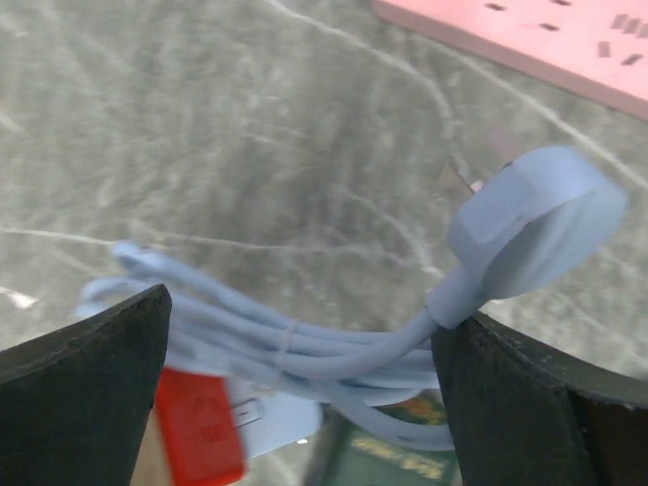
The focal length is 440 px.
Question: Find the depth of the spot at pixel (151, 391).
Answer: 12.9 centimeters.

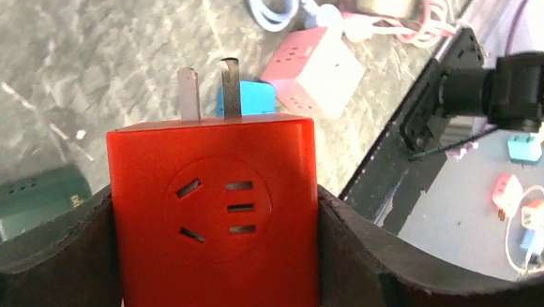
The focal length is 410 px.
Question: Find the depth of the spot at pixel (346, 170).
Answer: 47.3 centimeters.

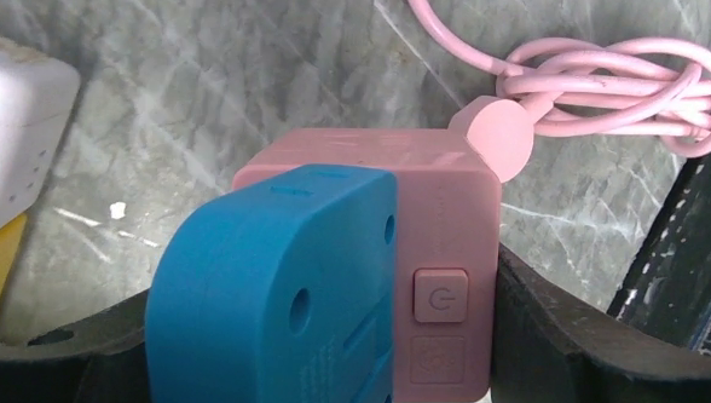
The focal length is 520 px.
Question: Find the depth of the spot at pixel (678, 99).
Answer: 23.1 centimeters.

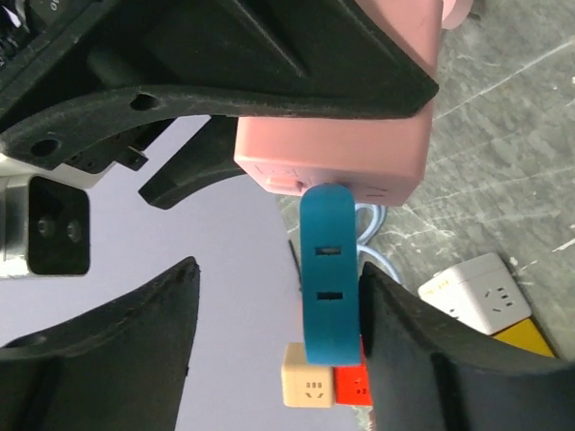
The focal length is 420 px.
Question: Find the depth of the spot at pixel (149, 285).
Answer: 11.6 centimeters.

